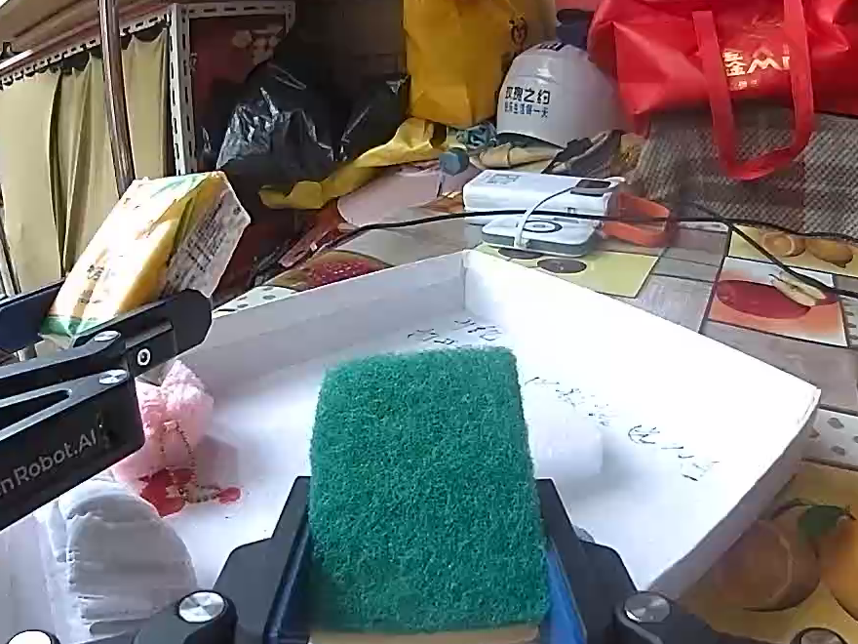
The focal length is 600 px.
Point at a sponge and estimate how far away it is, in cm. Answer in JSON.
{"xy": [422, 506], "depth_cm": 10.4}
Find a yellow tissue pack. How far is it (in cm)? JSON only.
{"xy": [174, 234], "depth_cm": 18.4}
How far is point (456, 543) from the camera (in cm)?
10.0
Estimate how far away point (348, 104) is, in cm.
100.3
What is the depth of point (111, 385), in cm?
12.2
